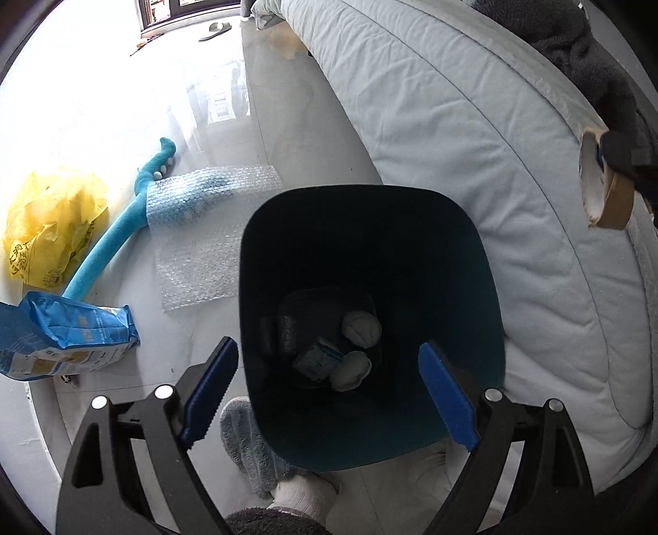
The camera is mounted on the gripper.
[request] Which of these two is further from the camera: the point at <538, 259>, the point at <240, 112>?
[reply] The point at <240, 112>.
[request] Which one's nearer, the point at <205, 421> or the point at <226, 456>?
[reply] The point at <205, 421>.
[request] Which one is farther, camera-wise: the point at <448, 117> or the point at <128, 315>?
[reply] The point at <128, 315>.
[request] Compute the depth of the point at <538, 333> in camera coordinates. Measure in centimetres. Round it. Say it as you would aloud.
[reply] Fifteen centimetres.
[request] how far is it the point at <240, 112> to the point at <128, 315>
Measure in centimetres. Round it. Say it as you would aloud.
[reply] Fifty-nine centimetres.
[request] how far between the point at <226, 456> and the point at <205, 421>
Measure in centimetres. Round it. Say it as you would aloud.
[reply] Forty-four centimetres.
